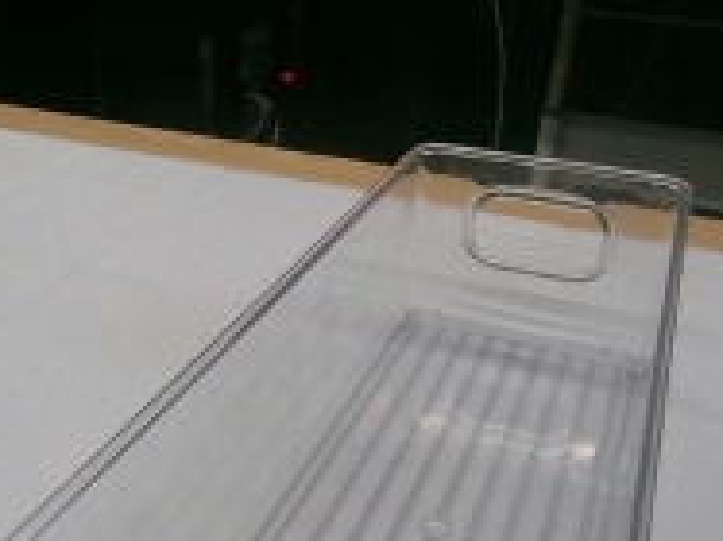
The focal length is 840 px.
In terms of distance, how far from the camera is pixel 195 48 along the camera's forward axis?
68.42 inches

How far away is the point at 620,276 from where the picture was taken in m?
0.33

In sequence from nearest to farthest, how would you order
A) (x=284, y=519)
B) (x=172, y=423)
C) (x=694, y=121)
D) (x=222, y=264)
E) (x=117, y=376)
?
(x=172, y=423) → (x=284, y=519) → (x=117, y=376) → (x=222, y=264) → (x=694, y=121)

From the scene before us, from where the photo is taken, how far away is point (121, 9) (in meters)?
1.55

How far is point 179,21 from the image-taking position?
1.68 metres

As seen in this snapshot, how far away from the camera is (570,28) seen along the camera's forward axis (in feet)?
5.58

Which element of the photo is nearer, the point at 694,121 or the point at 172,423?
the point at 172,423

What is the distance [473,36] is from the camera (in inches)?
71.37

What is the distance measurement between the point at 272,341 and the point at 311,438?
0.06 metres

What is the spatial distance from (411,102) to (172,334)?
1544 millimetres

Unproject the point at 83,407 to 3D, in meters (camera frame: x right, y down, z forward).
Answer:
(-0.101, 0.050, 0.296)

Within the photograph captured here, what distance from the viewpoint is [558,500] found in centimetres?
26.6

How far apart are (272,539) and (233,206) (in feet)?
0.85

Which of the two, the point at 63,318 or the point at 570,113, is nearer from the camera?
the point at 63,318

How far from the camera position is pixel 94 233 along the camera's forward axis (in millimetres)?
428

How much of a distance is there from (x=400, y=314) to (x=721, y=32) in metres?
1.57

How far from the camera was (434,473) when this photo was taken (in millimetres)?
275

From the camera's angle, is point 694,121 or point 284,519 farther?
point 694,121

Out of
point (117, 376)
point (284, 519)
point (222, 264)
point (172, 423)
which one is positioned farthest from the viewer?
point (222, 264)

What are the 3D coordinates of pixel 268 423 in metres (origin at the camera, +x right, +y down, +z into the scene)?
(-0.027, 0.044, 0.236)

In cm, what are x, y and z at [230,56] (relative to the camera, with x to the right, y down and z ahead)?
(-32.3, -51.6, 206.1)

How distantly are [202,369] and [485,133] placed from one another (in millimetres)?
1745

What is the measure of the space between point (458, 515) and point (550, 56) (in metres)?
1.63
